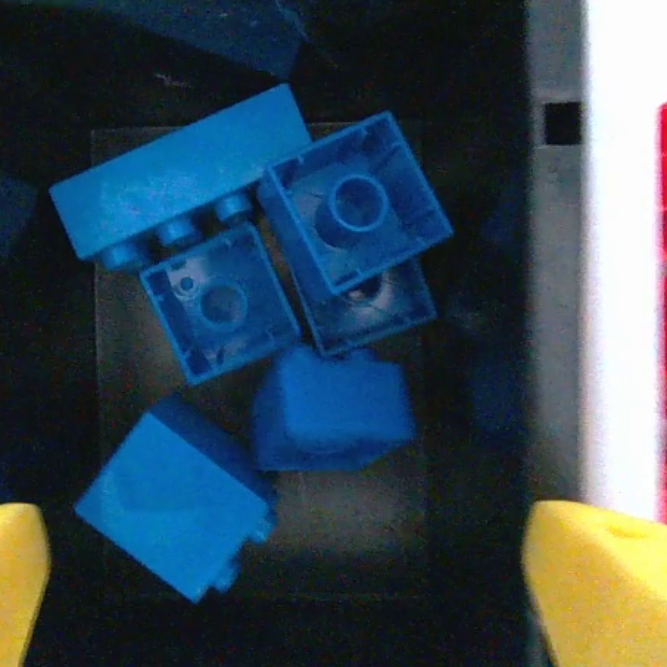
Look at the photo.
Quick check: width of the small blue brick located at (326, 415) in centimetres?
roughly 2.8 centimetres

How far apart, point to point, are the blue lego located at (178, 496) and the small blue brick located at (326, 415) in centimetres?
roughly 4.1 centimetres

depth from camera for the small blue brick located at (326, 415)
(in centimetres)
roughly 14.2 centimetres

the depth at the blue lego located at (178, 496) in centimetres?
roughly 14.2 centimetres

